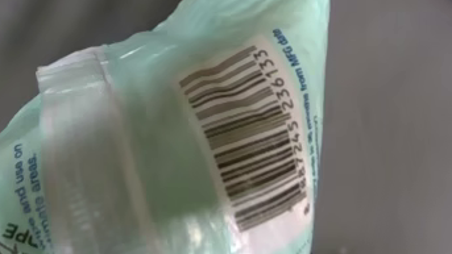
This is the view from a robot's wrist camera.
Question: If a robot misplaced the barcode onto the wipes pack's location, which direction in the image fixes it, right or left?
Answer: right

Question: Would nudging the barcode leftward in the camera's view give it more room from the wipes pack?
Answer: no

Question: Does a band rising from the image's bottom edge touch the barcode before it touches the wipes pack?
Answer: no

